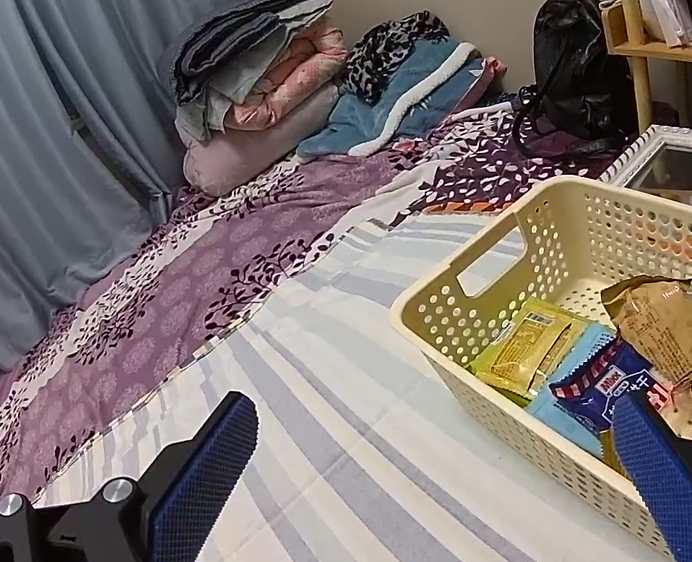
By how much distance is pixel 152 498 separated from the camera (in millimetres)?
73

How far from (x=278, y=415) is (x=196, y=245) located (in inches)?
33.53

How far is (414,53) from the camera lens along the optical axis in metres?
1.143

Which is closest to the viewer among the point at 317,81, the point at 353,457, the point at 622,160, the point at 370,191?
the point at 353,457

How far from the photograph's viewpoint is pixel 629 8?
1.522 feet

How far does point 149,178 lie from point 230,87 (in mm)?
458

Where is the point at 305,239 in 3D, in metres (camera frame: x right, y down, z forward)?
(-0.085, -0.085, 0.917)

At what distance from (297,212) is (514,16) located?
29.45 inches

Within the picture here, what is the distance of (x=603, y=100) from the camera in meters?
0.671

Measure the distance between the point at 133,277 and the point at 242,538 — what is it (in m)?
1.084

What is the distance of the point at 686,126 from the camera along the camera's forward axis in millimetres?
678

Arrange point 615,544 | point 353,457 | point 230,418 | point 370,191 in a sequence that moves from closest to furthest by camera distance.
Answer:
1. point 230,418
2. point 615,544
3. point 353,457
4. point 370,191

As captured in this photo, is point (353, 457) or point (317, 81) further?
point (317, 81)

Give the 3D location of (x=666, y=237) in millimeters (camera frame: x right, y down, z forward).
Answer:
(224, -31, 254)

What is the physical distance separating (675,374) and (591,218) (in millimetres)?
159

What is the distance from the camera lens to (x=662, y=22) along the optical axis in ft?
1.433

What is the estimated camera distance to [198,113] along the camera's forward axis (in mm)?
1263

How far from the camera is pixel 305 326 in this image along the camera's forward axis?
0.552 m

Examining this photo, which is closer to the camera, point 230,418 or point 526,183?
point 230,418

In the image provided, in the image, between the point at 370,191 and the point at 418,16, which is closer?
the point at 370,191

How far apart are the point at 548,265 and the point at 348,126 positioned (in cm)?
107.3

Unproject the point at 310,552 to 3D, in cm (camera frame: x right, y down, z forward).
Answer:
(-3.6, 20.3, 29.2)

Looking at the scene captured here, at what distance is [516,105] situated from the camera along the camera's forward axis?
979mm
